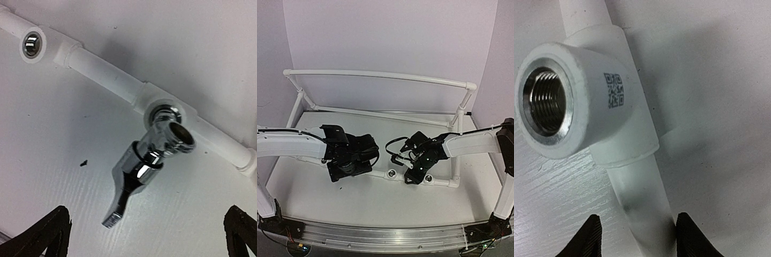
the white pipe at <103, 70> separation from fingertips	0.144 meters
